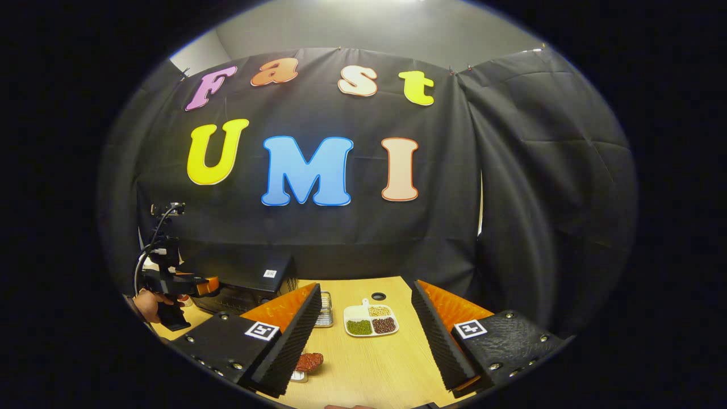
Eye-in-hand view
Q: Please tell me the depth of the point at (434, 229) as seen from the camera.
A: about 74.7 cm
Q: Please tell me the depth of the point at (308, 253) as seen from the camera.
A: about 67.2 cm
Q: Please tell me the depth of the point at (375, 143) as seen from the camera.
A: about 67.4 cm
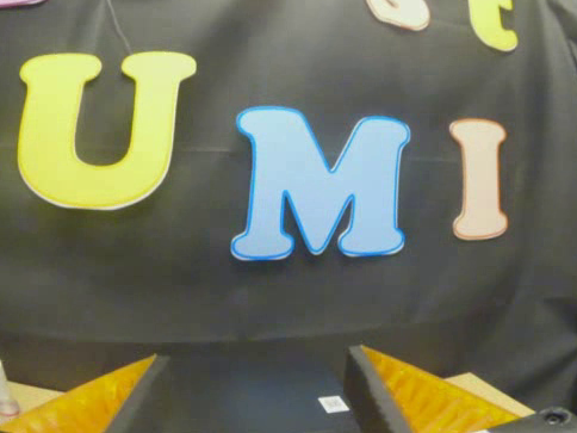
Q: Please tell me the depth of the point at (315, 377) as seen from the camera.
A: about 54.3 cm
Q: Please tell me the depth of the point at (374, 333) as seen from the camera.
A: about 77.8 cm
Q: Please tell me the depth of the point at (363, 259) as seen from the camera.
A: about 77.0 cm
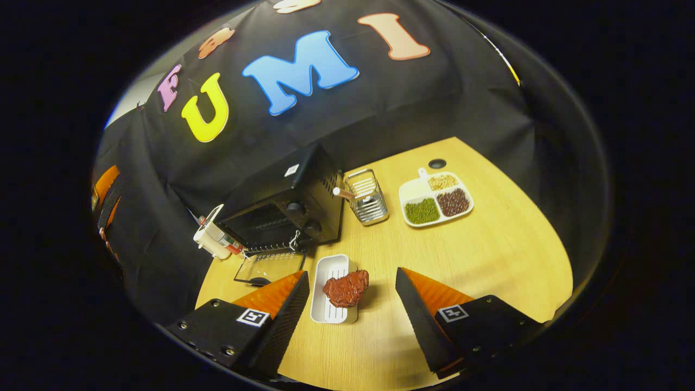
Q: Please tell me the depth of the point at (258, 136) as seen from the camera.
A: about 56.1 cm
Q: Please tell me the depth of the point at (457, 264) as seen from the camera.
A: about 22.6 cm
Q: Please tell me the depth of the point at (348, 141) as seen from the camera.
A: about 56.6 cm
